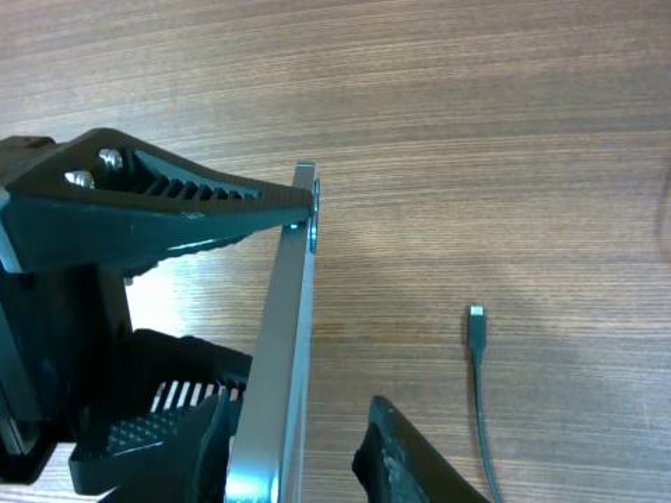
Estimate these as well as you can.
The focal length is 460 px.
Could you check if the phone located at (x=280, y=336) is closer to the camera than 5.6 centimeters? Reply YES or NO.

NO.

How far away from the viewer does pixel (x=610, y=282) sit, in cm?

33.3 centimeters.

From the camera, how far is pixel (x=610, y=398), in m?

0.316 meters.

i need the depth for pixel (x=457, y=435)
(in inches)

12.5 inches.

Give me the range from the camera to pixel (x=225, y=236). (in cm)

12.1 centimeters.

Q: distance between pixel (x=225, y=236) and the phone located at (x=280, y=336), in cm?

3.8 centimeters.

